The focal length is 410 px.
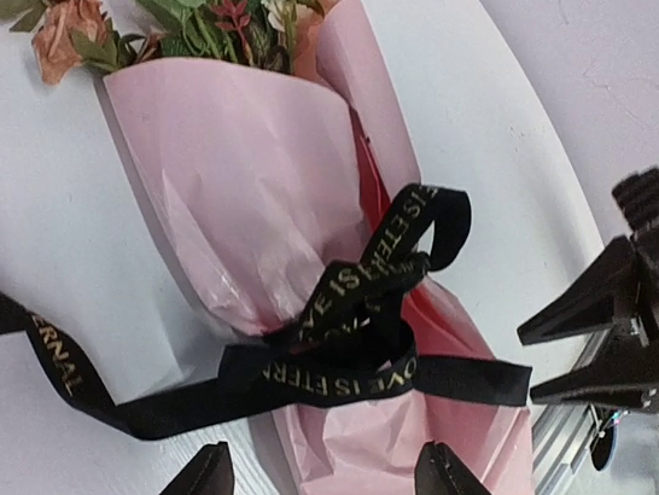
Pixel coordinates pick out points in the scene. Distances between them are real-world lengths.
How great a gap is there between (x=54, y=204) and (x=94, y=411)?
4.53 inches

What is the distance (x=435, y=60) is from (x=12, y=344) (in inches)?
18.72

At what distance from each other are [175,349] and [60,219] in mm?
99

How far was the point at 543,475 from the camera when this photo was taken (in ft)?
1.089

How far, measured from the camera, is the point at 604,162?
0.552m

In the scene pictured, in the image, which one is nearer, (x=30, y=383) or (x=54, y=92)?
(x=30, y=383)

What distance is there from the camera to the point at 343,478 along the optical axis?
0.189 m

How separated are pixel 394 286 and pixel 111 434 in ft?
0.546

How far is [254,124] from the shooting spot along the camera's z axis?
0.195 metres

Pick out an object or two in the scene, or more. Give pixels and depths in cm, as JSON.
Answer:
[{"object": "ribbon", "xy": [353, 335], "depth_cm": 19.5}]

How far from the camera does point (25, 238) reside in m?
0.183

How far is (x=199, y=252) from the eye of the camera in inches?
8.17

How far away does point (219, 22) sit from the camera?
0.740 ft

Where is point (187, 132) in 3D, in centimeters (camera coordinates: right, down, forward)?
(-6.9, -5.6, 18.8)

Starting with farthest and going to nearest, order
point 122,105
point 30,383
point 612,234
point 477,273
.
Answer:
point 612,234
point 477,273
point 122,105
point 30,383

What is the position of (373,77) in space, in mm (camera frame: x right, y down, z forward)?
(26, -101, 230)

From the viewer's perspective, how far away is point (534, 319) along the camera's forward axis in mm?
202

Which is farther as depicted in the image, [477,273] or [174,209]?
[477,273]
